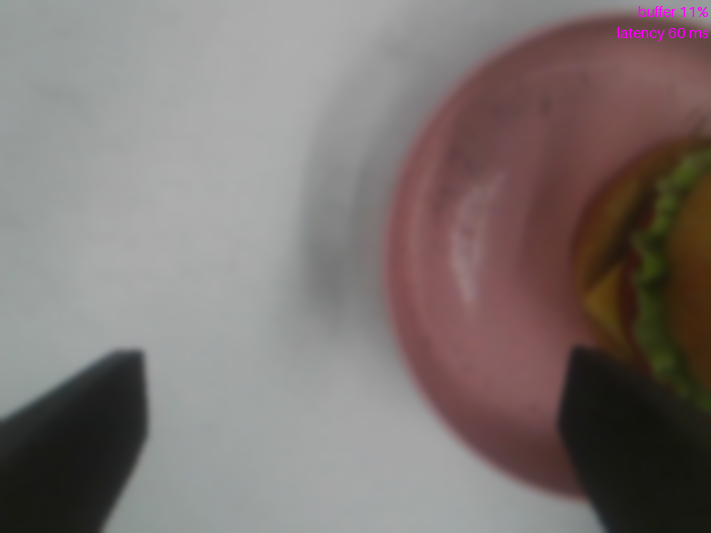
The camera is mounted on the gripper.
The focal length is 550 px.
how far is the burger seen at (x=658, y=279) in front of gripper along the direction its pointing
8.2 cm

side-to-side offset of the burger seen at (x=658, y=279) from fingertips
right: 11.1 cm

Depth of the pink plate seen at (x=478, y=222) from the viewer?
25.8 cm

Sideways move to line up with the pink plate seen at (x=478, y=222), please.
right: 6.0 cm

